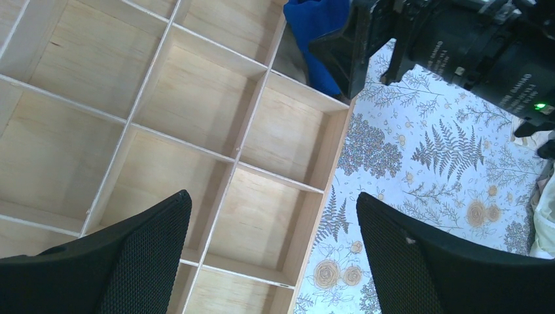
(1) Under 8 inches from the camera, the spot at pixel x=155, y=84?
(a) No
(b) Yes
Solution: a
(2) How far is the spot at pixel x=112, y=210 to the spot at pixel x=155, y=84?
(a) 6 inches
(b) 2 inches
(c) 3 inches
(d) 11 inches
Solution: a
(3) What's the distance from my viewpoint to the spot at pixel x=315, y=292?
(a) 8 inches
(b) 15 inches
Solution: b
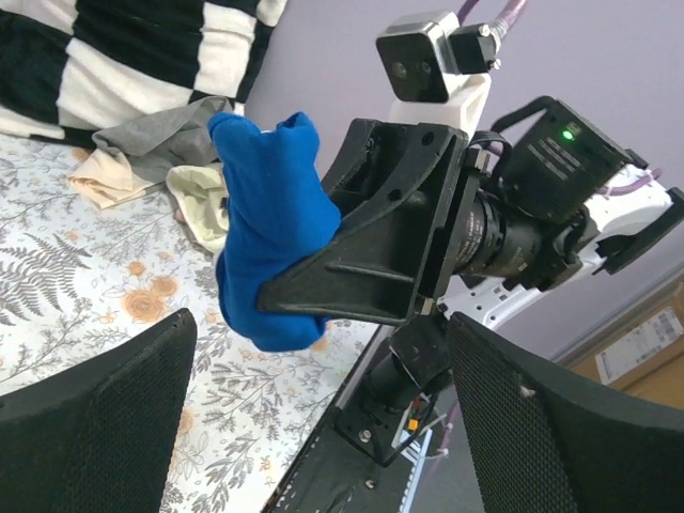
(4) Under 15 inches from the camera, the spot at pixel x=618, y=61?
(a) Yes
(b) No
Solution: b
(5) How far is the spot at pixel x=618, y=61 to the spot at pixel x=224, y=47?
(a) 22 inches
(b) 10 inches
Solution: a
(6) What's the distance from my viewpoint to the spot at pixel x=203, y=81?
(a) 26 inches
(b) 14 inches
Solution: a
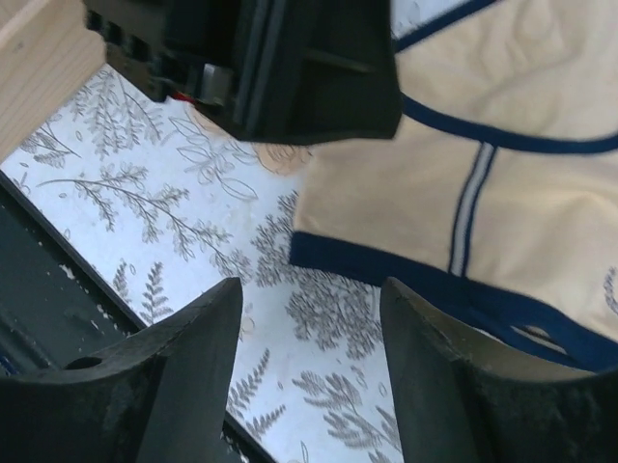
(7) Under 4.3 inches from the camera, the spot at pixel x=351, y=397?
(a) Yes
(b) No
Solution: b
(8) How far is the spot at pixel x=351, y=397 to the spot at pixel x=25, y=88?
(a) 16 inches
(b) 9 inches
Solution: b
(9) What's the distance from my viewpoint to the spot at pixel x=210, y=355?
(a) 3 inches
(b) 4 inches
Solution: b
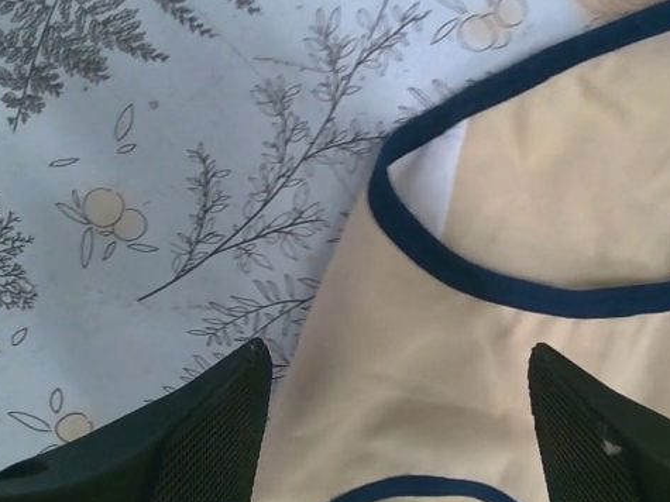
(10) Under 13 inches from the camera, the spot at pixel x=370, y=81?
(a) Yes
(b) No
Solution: a
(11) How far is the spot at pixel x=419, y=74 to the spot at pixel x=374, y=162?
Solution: 1 inch
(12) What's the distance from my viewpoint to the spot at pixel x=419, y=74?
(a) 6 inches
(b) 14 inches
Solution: a
